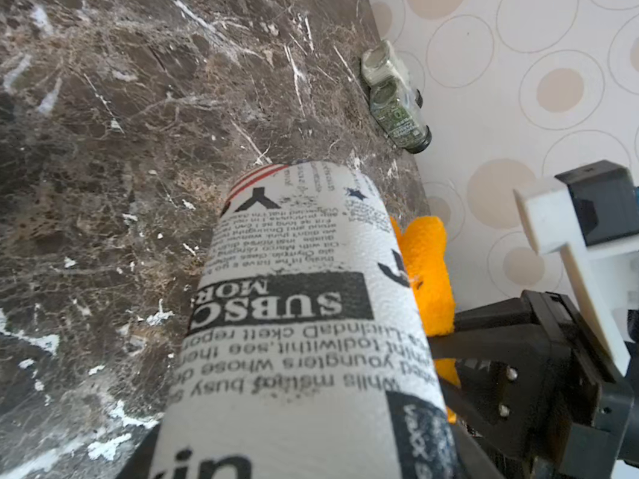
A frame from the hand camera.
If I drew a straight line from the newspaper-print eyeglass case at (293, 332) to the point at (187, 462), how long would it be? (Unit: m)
0.029m.

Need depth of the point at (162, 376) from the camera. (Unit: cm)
21.5cm.

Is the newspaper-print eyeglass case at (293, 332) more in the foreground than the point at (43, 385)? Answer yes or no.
Yes.

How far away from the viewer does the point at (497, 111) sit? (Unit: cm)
63.2cm.

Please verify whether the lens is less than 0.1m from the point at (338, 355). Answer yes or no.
Yes.

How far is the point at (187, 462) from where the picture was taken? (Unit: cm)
7.0cm.

